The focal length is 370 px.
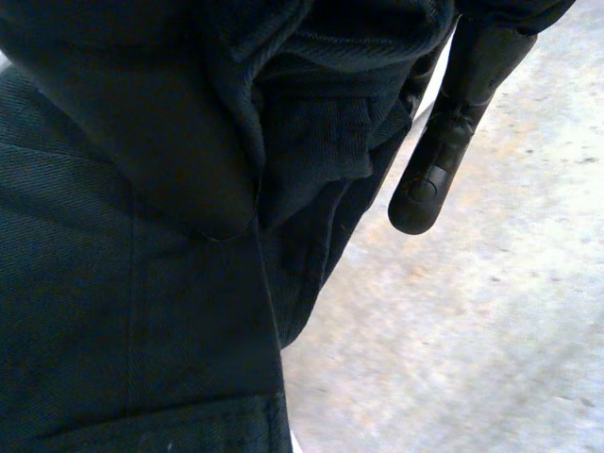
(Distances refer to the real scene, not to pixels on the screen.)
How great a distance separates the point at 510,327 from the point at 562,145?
0.38m

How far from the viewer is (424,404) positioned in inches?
24.85

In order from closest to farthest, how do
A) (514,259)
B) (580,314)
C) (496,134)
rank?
(580,314) < (514,259) < (496,134)

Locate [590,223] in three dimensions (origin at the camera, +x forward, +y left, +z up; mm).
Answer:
(627, -497, 0)

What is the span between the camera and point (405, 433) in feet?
2.05

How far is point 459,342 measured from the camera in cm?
65.0

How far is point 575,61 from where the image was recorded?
799 millimetres

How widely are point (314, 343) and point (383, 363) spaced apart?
0.548ft

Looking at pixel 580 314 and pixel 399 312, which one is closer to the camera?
pixel 580 314

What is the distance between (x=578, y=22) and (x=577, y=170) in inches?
16.39

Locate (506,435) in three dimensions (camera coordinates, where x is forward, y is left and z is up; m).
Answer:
(0.549, -0.310, -0.317)

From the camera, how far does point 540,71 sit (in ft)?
2.74

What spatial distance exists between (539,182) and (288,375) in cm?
64.4

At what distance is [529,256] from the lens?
65.5 cm

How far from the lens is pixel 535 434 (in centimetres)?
53.1

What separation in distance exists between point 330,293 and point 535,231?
1.402 ft

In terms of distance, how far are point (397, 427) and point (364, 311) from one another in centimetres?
22.3

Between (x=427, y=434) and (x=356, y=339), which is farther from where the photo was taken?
(x=356, y=339)

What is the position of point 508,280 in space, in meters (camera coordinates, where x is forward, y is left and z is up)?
(0.655, -0.372, -0.102)

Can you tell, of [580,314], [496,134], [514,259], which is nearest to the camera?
[580,314]

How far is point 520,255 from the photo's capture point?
664 millimetres

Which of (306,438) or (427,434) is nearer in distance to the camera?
(427,434)

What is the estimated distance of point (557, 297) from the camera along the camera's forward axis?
60.0 cm
